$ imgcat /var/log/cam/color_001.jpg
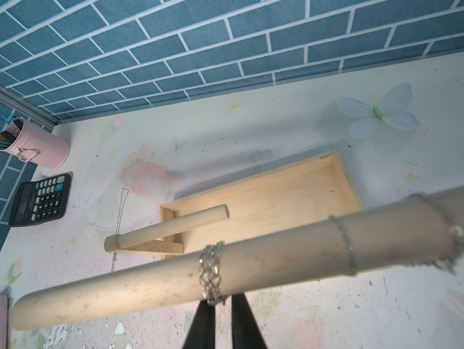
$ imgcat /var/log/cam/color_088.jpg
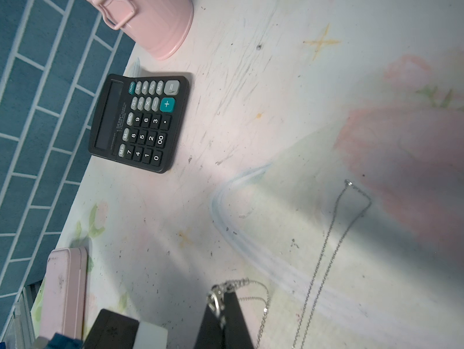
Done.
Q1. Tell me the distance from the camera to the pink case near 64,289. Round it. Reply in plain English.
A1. From where the picture was taken, the pink case near 64,289 is about 0.27 m away.

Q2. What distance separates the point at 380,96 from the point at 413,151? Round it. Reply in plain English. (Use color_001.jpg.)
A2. Going straight from the point at 380,96 to the point at 413,151 covers 0.10 m.

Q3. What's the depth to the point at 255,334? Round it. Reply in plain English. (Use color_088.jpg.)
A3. The distance between the lens and the point at 255,334 is 0.16 m.

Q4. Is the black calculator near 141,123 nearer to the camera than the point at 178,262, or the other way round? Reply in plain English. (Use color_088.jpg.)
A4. Comparing how far the point at 178,262 and the black calculator near 141,123 are from the camera, the nearer is the point at 178,262.

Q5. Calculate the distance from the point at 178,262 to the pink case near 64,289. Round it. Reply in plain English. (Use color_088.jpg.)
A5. A straight line from the point at 178,262 to the pink case near 64,289 would be 0.21 m long.

